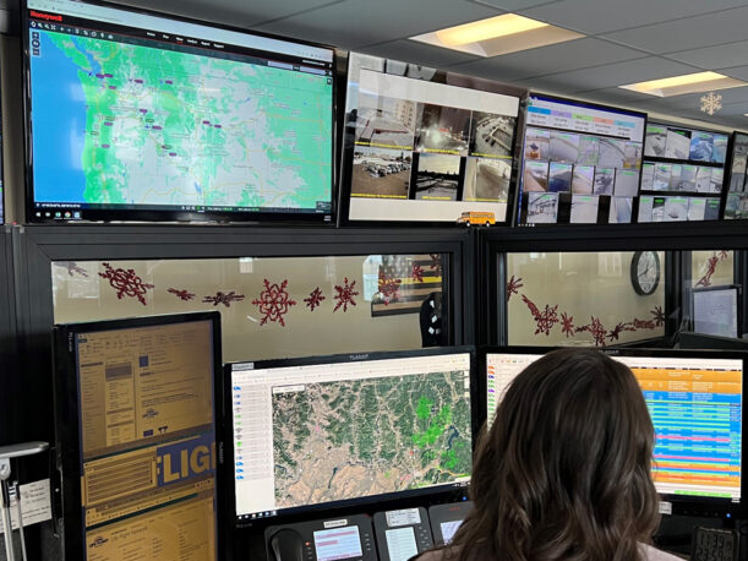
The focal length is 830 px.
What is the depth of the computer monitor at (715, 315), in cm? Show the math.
Endpoints: (716, 286), (716, 336)
Physical size ≈ 23.0 cm
Size in pixels = 336 - 286 = 50 px
Depth = focal length × physical size / size in pixels = 830 × 23.0 / 50 = 381.8 cm
